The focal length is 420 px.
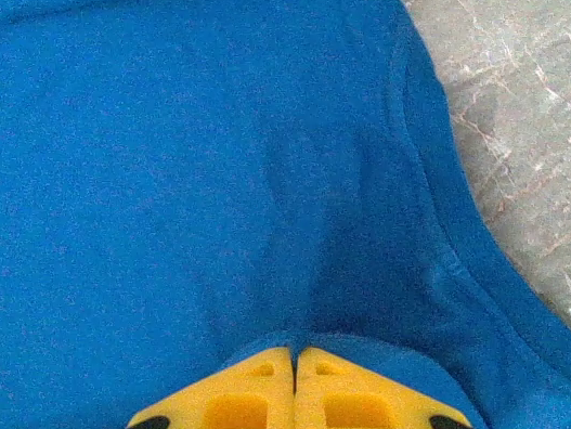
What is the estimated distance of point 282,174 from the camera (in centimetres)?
20.1

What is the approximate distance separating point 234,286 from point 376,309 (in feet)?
0.248

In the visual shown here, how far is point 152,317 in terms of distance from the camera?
0.833 feet

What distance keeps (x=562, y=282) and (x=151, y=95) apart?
211 mm

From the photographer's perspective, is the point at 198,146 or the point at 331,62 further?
the point at 198,146

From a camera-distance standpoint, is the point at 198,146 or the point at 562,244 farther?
the point at 198,146

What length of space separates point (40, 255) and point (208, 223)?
13.1 centimetres

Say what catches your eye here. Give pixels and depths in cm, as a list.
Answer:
- cloth [163, 148]: 22.4 cm

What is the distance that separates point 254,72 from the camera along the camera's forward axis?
0.194 meters

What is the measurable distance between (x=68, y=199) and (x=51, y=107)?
54 millimetres

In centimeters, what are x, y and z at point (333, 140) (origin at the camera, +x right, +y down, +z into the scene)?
(2.1, -3.3, 18.6)

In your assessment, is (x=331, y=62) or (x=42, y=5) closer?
(x=331, y=62)

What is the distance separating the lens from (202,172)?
0.717 ft

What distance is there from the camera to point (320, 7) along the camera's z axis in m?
0.174

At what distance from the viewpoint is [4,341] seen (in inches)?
12.31

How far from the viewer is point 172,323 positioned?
0.249m

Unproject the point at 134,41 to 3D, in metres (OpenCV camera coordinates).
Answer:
(-0.076, -0.088, 0.214)

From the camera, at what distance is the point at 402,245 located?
18.8 centimetres
